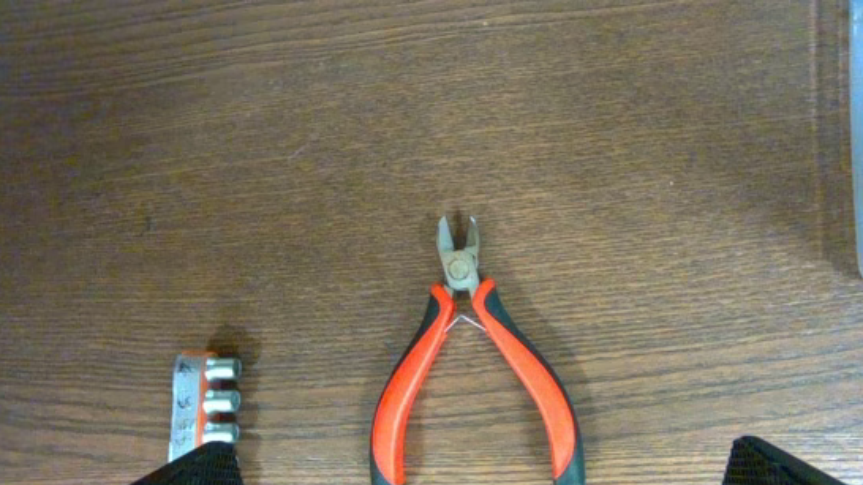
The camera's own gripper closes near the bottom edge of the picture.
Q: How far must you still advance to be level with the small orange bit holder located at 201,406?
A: about 83 mm
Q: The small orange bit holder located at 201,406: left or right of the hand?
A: left
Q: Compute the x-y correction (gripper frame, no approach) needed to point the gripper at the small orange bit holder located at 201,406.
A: 108 mm to the left and 55 mm down
